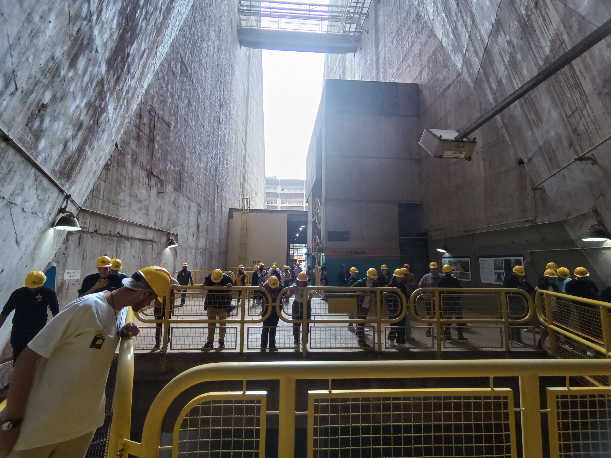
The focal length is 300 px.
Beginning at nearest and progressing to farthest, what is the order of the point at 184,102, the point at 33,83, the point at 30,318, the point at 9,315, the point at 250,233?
the point at 33,83
the point at 30,318
the point at 9,315
the point at 184,102
the point at 250,233

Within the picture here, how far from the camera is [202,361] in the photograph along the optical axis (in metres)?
5.27

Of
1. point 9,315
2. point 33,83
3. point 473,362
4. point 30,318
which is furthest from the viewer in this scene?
point 9,315

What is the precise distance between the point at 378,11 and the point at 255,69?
19581 millimetres

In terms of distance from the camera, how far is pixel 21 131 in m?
3.54

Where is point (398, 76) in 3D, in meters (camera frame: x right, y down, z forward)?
(5.90, -9.68, 18.98)

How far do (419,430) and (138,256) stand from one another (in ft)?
30.8

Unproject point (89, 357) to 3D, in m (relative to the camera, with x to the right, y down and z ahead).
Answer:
(-1.32, 0.79, 1.83)

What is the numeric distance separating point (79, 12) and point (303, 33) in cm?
3141

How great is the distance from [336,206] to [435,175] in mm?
5051

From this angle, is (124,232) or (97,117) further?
(124,232)

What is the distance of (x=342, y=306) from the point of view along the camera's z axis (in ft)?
19.8

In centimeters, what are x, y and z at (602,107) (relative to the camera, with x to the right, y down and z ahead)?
(513, -209, 518)

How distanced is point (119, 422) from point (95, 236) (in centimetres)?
720

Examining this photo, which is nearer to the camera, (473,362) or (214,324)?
(473,362)

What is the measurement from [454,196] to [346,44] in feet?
79.5

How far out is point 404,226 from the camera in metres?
17.1

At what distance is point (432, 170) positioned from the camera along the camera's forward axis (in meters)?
14.9

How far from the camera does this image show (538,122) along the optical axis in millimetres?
7145

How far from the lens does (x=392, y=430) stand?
2.14 meters

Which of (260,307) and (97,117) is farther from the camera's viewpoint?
(260,307)

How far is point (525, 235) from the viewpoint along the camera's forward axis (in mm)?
9031

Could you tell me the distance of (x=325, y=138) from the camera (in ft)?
53.6
